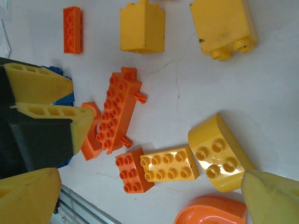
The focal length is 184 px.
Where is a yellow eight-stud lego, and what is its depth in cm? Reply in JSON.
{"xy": [169, 163], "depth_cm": 18.9}
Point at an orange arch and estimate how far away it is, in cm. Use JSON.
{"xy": [210, 212], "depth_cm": 16.2}
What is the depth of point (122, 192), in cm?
26.1
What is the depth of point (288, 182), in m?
0.07
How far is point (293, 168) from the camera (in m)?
0.13
